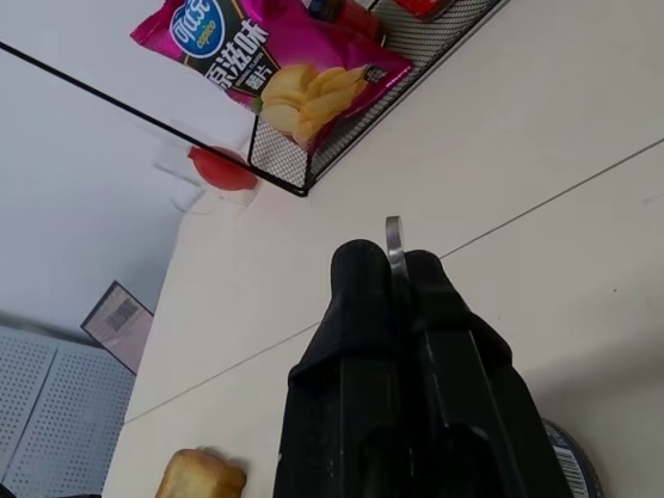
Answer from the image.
Query: Does the point at (522, 81) appear closer to the camera than the handle at (393, 241) in this picture?
Result: No
Query: Which is at a greater distance from the camera, the point at (597, 456) or the point at (584, 124)?
Result: point at (584, 124)
Query: Which of the point at (127, 437) and the point at (502, 130) is at the front, depth-wise?
Result: point at (502, 130)
Query: Using depth, how far is the point at (127, 437) from the handle at (393, 241)? Measure in cm. A rough figure will do.
Result: 81
Query: The point at (410, 51) and the point at (462, 258): which one is nearer to the camera?
Result: point at (462, 258)
